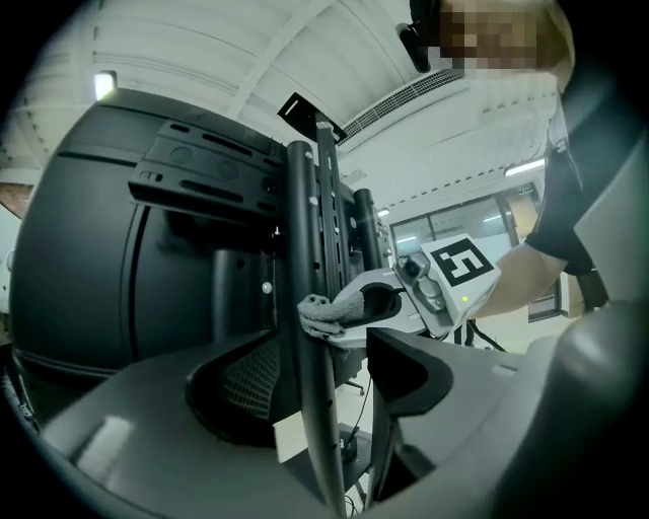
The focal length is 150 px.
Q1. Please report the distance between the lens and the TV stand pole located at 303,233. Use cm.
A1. 19.5 centimeters

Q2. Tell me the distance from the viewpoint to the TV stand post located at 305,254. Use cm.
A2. 18.9 centimeters

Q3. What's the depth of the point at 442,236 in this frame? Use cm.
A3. 300.0 centimeters

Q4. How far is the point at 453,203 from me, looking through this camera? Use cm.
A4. 269.2 centimeters

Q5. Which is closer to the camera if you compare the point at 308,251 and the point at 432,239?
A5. the point at 308,251

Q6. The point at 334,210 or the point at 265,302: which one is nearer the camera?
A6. the point at 265,302

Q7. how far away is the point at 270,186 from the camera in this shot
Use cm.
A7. 22.5 centimeters

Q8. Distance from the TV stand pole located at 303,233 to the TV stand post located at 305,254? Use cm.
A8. 2.9 centimeters

